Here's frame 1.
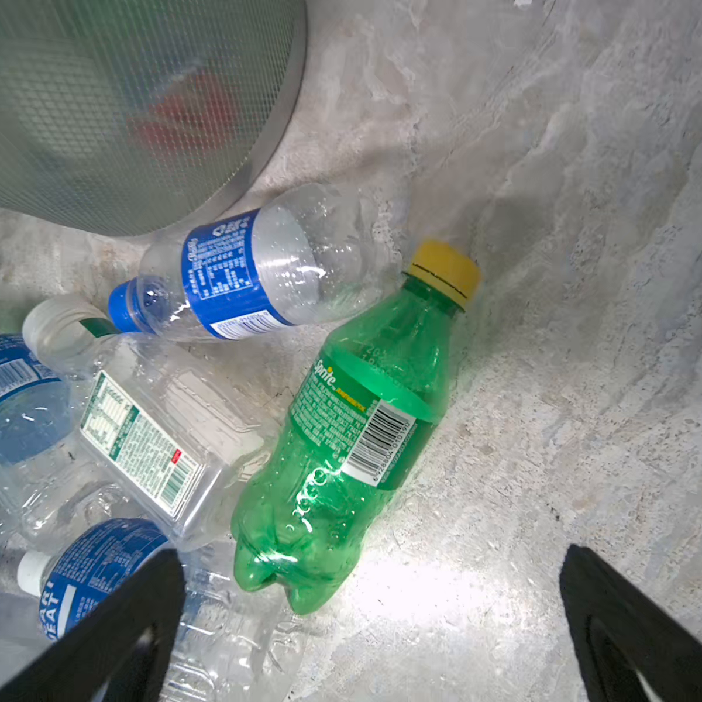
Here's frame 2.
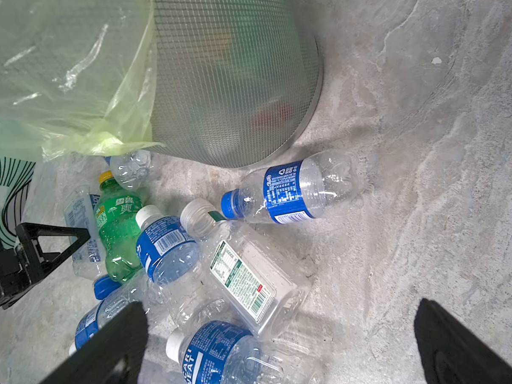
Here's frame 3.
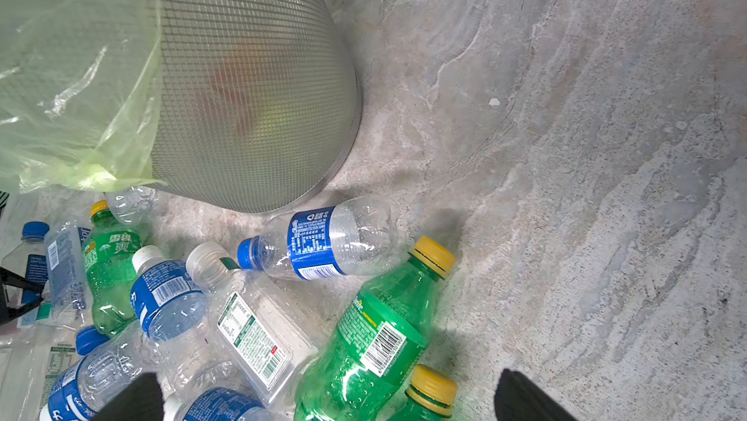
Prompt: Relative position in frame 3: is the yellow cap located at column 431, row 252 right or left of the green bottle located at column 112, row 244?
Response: Right.

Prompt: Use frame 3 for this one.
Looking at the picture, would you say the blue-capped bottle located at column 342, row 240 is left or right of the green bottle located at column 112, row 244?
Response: Right.

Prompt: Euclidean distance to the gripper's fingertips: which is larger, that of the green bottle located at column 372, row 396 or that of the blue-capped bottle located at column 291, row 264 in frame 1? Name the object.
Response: The blue-capped bottle.

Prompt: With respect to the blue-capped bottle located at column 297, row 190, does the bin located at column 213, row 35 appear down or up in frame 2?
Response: Up.

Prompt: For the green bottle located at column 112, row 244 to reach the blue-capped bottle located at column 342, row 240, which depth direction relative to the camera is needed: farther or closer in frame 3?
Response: Closer.

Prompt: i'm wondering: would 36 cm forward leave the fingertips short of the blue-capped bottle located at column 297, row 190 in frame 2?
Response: No.

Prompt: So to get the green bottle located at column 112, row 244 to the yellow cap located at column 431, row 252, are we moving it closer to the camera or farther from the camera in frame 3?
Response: Closer.

